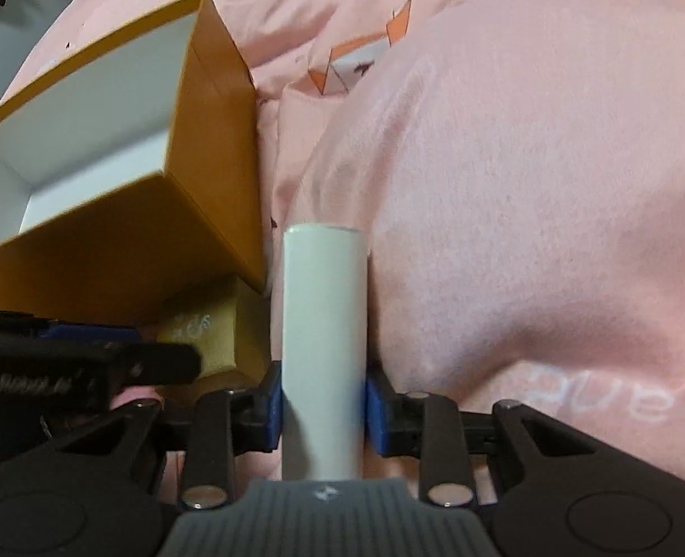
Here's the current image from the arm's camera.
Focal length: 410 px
Measure the straight-line distance from the point at column 535, row 477 to the white box at column 324, row 346. Report lengths in centimeters. Number only. -> 6.9
Next, the distance between the pink bedcover at column 558, row 178 and the point at column 41, row 104. Report lengths in centimeters. Number only. -> 43.6
What distance separates the pink bedcover at column 558, row 178 from the camera? Report lengths in centimeters. Number only. -> 10.8
Next, the distance between the point at column 66, row 32 and the point at column 176, row 332. Report lengths in centimeters. Number only. -> 87.2
